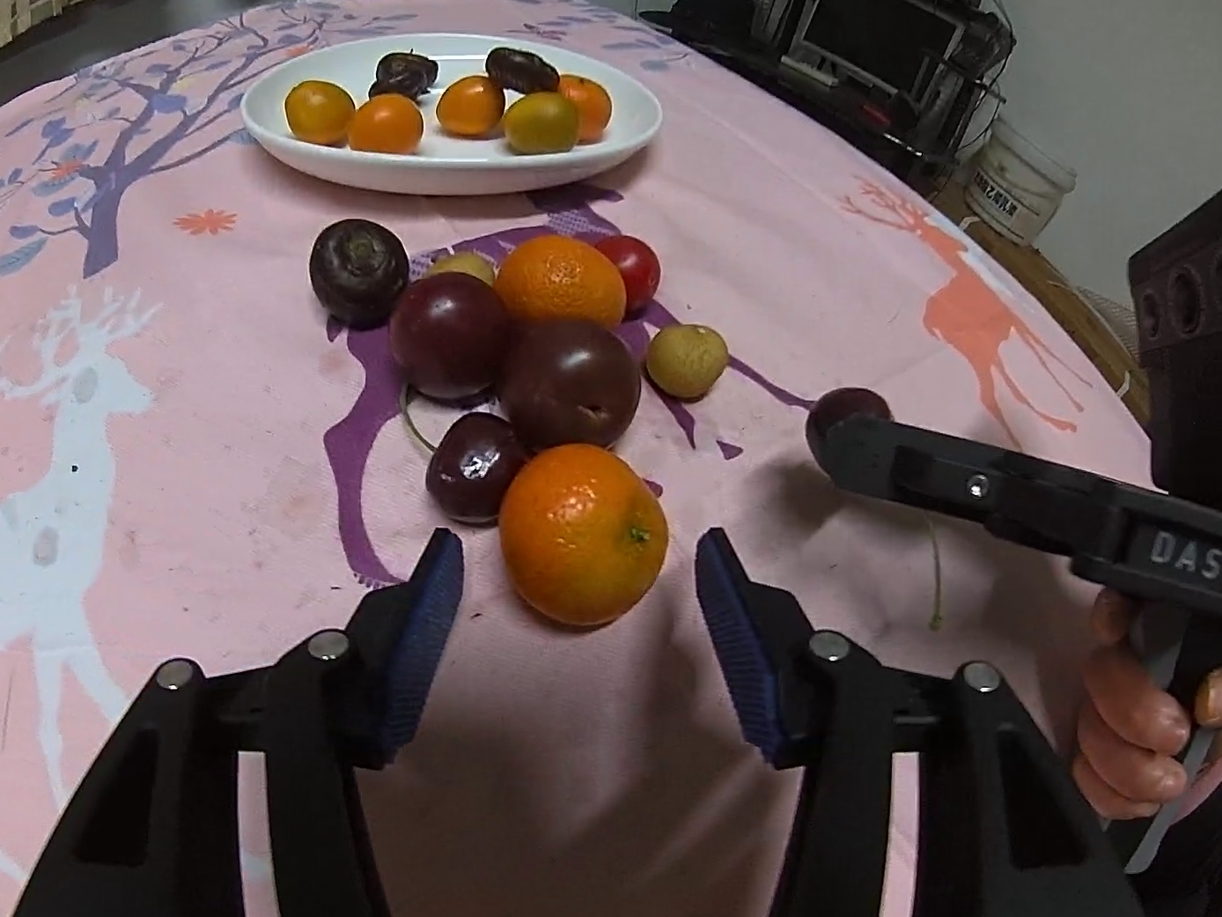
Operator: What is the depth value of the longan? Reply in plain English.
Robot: The distance between the lens and the longan is 0.176 m.
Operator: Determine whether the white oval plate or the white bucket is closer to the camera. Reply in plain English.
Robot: Of the white oval plate and the white bucket, the camera is closer to the white oval plate.
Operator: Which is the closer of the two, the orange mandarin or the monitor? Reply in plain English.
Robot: In the depth comparison of the orange mandarin and the monitor, the closer one is the orange mandarin.
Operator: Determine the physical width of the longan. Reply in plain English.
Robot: From the image, the width of the longan is estimated at 0.027 m.
